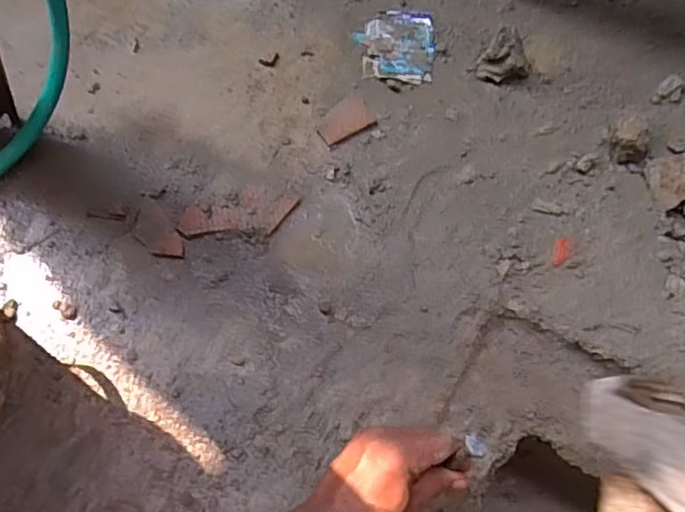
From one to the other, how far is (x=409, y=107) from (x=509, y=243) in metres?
0.214

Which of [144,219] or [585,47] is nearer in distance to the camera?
[144,219]

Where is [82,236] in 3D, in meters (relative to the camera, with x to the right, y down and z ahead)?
(-0.277, -0.020, 0.647)

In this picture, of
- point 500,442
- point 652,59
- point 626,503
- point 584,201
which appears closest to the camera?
point 626,503

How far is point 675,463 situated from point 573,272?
0.433 m

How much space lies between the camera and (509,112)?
2.480 ft

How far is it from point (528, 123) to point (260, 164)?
33.2cm

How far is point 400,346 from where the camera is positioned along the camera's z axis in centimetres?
61.2

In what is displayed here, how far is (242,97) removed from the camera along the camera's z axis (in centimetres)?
74.6

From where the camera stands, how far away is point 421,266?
25.80 inches

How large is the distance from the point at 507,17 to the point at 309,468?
0.647 meters

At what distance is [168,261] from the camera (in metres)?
0.637

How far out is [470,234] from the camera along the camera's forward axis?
67.3 centimetres

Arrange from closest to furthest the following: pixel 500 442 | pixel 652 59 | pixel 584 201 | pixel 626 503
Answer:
pixel 626 503
pixel 500 442
pixel 584 201
pixel 652 59

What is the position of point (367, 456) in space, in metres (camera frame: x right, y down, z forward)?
(0.019, 0.151, 0.455)

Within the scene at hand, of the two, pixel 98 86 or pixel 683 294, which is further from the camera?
pixel 98 86

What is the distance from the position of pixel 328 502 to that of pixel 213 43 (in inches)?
23.20

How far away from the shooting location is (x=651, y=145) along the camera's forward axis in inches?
28.89

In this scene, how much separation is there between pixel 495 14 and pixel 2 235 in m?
0.678

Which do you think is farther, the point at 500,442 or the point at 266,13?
the point at 266,13

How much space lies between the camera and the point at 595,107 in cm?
76.8

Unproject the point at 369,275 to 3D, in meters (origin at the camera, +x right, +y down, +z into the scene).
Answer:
(0.028, 0.021, 0.649)

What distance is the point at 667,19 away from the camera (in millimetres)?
840
